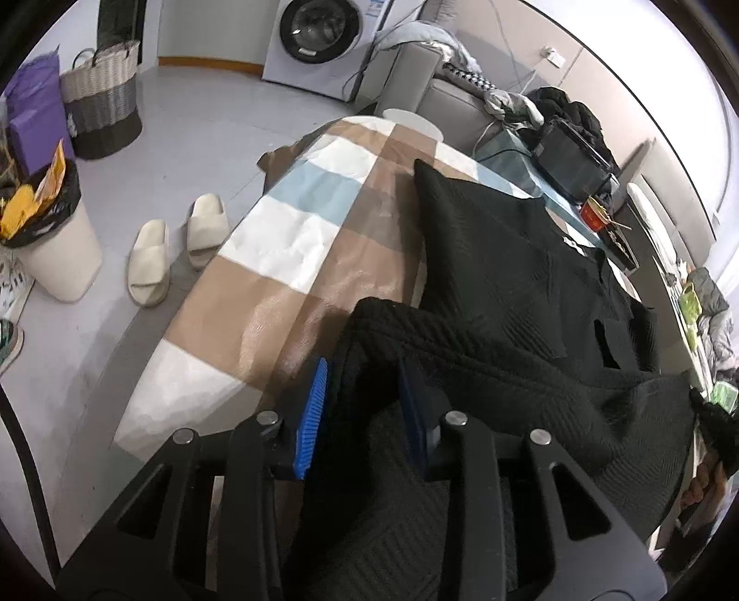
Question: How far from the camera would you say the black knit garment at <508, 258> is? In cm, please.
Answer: 26.1cm

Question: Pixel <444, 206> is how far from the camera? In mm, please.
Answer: 260mm

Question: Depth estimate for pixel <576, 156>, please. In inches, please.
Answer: 29.5in

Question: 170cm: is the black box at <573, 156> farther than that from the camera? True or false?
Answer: false

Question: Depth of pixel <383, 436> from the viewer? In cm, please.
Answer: 13.3cm

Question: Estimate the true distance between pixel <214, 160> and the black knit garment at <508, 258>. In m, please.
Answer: 1.247m

